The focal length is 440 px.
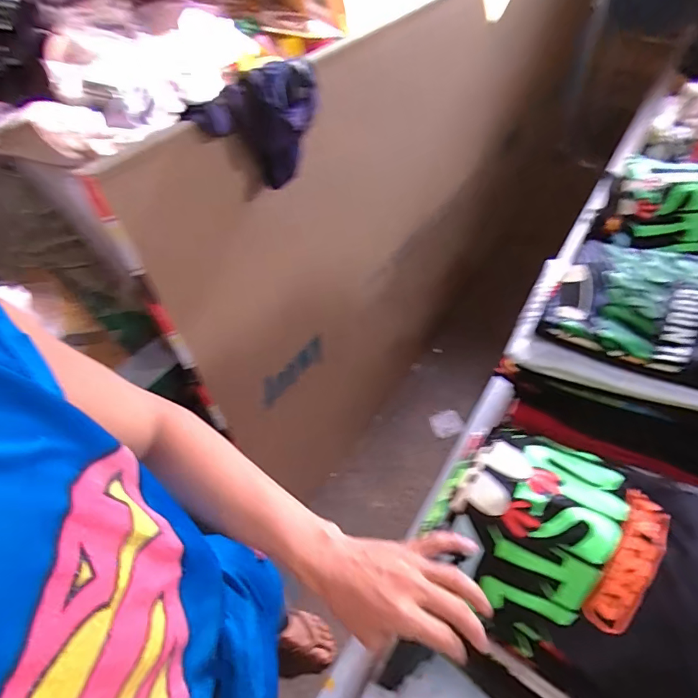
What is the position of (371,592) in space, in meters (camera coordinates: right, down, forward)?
(0.018, 0.203, 0.363)

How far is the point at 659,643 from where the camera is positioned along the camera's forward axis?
34.4 cm

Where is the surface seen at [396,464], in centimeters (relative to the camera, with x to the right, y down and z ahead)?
(16.5, 40.0, 151.2)

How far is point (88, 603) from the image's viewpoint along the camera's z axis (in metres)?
0.238

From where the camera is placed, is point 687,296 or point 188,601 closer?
point 188,601

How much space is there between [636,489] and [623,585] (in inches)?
3.98

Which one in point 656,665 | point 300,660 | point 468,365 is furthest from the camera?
point 468,365

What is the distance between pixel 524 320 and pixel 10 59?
3.970 ft

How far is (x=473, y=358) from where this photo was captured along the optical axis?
5.811 ft

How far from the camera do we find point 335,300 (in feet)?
3.589

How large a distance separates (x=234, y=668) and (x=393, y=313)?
50.15 inches

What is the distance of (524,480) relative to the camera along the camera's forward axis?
42.3 centimetres

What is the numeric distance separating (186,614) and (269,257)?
1.892ft

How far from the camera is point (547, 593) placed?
1.283 ft

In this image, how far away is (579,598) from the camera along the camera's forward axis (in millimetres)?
377

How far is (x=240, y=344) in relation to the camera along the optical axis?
0.901 meters

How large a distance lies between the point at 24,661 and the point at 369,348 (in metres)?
1.262

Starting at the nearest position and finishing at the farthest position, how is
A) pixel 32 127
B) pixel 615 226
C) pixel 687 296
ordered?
pixel 687 296 < pixel 615 226 < pixel 32 127

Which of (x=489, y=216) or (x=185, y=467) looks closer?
(x=185, y=467)

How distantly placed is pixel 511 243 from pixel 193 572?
1.842 m

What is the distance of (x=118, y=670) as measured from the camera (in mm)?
269

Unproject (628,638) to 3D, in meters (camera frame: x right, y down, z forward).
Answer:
(0.226, 0.235, 0.354)
